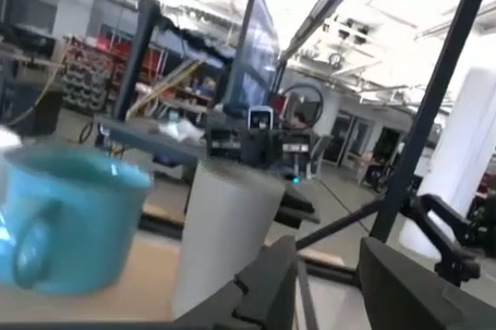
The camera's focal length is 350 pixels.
[INFO] object length the teal mug near (56, 223): 0.14 m
[INFO] the cup near (224, 246) z-depth: 0.30 m
